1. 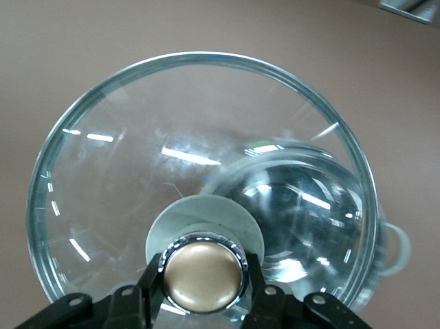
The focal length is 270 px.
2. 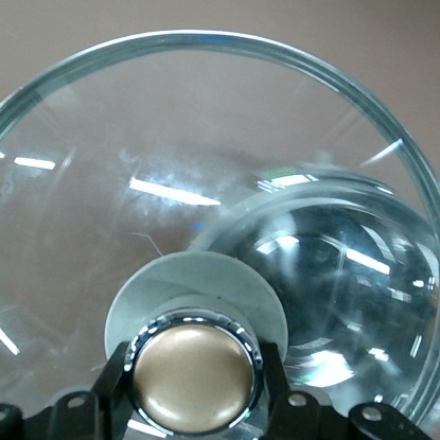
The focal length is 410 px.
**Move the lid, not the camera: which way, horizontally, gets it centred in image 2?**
Right.

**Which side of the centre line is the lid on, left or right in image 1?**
Left.

